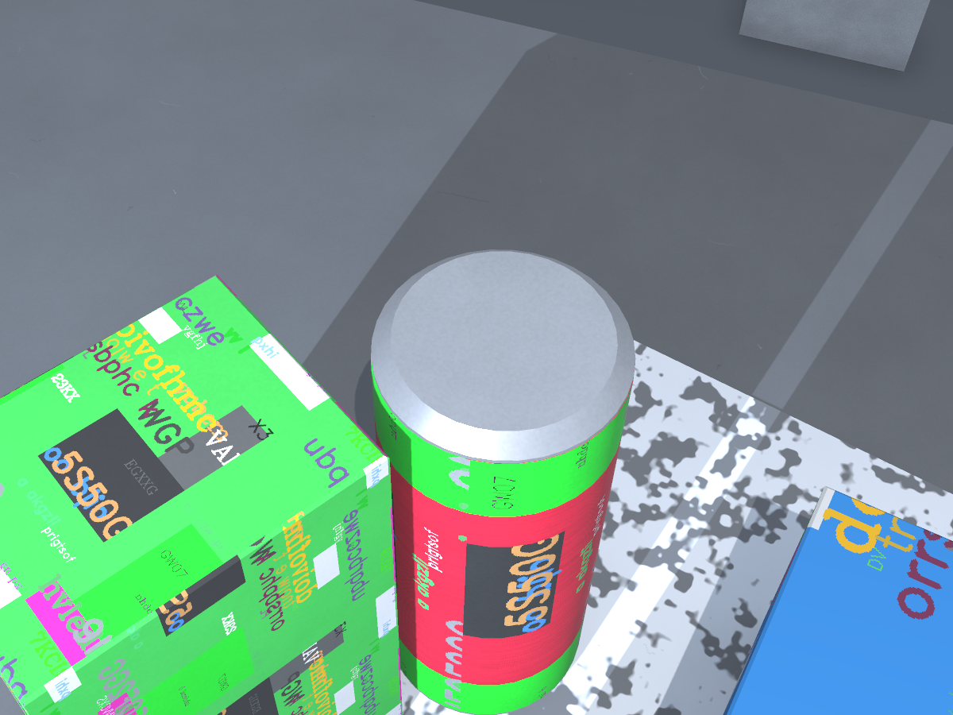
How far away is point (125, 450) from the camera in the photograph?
0.811 ft

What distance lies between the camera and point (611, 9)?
1625 millimetres

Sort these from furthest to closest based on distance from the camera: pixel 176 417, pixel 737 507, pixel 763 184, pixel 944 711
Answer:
pixel 763 184, pixel 737 507, pixel 944 711, pixel 176 417

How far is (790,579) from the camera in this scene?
0.297 m

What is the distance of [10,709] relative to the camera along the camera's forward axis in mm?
352

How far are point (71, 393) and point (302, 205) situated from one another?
8.60 inches

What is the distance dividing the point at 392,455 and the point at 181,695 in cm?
6.2

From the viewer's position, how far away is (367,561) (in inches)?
10.71

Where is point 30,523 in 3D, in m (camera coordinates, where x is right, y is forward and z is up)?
(-0.080, 0.237, -0.030)

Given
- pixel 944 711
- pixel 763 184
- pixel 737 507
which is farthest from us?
pixel 763 184

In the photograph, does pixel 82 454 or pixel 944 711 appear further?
pixel 944 711

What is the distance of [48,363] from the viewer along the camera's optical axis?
1.378 feet

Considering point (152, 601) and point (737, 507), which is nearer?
point (152, 601)

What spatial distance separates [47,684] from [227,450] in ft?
0.173

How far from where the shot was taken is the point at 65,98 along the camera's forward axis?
19.43 inches

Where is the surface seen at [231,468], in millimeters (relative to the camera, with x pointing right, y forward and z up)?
(-46, 245, -21)

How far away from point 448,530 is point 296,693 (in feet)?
0.179

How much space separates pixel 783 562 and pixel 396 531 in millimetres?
141

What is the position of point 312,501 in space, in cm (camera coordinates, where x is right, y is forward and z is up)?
(-3.0, 24.2, -2.6)

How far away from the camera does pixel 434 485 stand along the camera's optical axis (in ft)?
0.861

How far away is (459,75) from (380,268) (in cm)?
10.2

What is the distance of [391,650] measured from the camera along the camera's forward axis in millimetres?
314

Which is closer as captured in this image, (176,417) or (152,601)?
(152,601)
